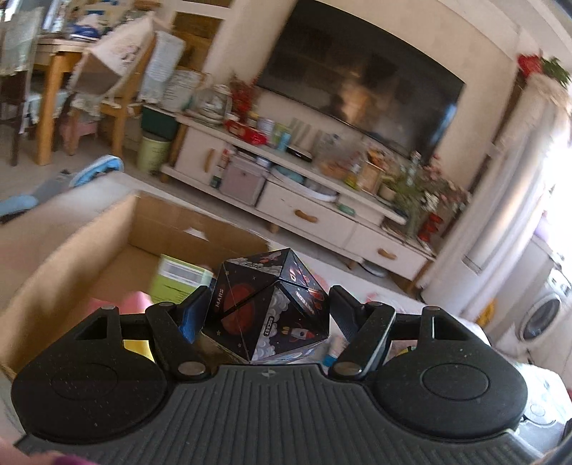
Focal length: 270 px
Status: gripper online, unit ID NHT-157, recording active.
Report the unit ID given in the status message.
NHT-157

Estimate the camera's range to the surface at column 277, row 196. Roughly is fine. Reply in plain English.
Approximately 1.3 m.

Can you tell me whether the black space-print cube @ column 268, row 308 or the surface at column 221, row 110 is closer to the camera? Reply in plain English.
The black space-print cube @ column 268, row 308 is nearer the lens.

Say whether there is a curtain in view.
Yes, a pale curtain hangs on the right side.

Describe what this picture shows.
A black gripper holds a dark, patterned cube beside an open cardboard box, in a room with a white drawer unit and a large dark screen on the wall.

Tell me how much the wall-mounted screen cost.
Can't tell from the photo.

